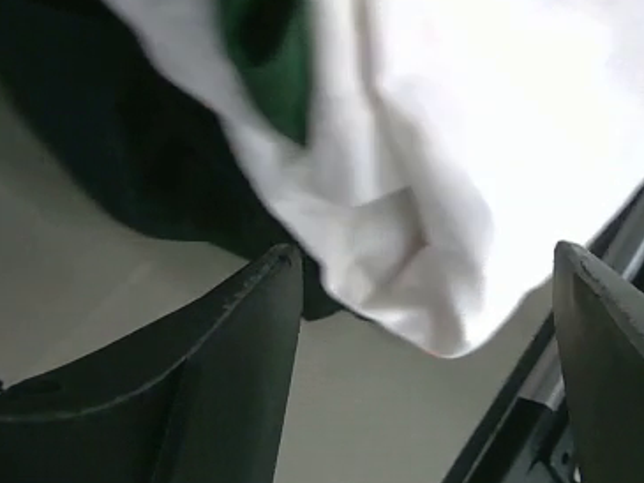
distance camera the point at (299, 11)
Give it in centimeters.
Roughly 13.7 cm
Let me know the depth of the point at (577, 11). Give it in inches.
Roughly 6.9 in
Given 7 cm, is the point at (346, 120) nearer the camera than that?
No
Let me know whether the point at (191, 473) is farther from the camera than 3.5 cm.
Yes
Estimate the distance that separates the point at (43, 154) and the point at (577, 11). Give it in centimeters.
Roughly 15.3 cm
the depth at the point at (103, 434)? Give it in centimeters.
Roughly 6.5 cm
